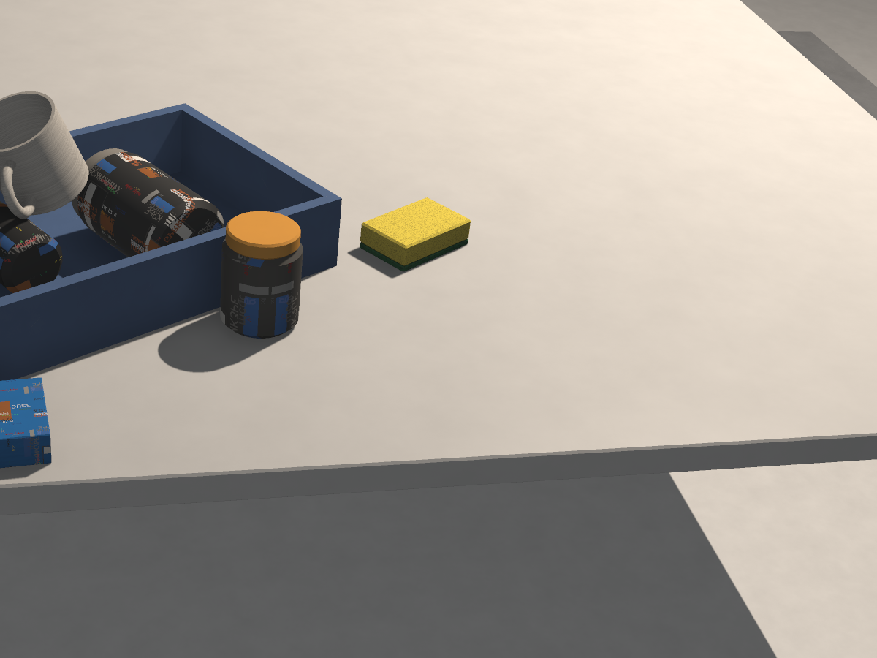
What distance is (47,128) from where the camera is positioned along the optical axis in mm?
1306

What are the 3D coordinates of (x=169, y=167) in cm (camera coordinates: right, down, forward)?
(-29.0, -17.3, 156.1)

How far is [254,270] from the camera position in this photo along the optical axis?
127.1cm

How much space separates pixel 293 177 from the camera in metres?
1.430

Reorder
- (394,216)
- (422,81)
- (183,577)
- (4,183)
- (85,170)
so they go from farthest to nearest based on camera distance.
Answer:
(183,577), (422,81), (394,216), (85,170), (4,183)

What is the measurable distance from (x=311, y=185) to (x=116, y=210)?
19.0cm

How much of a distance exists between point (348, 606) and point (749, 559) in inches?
25.97

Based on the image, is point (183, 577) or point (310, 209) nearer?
point (310, 209)

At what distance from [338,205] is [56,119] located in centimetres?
27.3

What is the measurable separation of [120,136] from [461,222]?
0.362 m

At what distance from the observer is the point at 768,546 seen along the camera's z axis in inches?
92.87

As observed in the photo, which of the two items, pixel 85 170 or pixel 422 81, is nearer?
pixel 85 170

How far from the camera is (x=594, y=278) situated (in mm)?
1474

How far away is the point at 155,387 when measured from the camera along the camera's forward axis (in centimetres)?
123.3

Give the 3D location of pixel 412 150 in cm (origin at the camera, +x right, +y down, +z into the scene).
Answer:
(-3.0, -20.8, 169.0)

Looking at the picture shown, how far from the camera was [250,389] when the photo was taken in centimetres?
124.5

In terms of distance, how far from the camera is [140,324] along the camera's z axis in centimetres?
129.3
